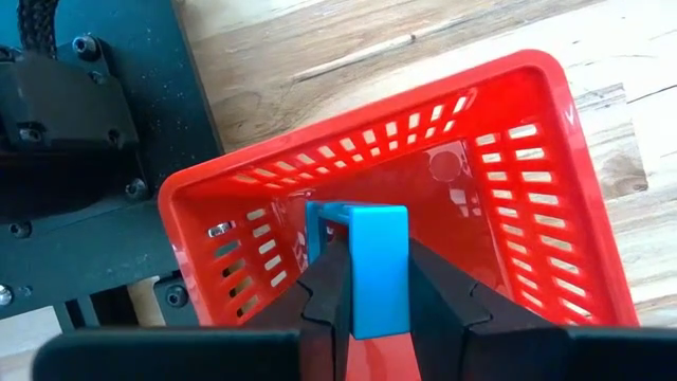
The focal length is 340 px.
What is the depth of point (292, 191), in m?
0.15
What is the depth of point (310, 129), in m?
0.09
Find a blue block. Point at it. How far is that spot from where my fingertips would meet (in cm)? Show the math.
Where the fingertips would meet: pixel (372, 253), depth ≈ 11.0 cm
Blue block: pixel (377, 222), depth ≈ 8.8 cm
Forward = object depth - fingertip depth = 8.8 - 11.0 = -2.2 cm
Right of the fingertips ≈ -0.1 cm
Down from the fingertips ≈ -1.2 cm
Distance = √(forward² + right² + down²) = √((-2.2)² + (-0.1)² + (-1.2)²) = 2.5 cm
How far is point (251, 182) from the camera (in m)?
0.12
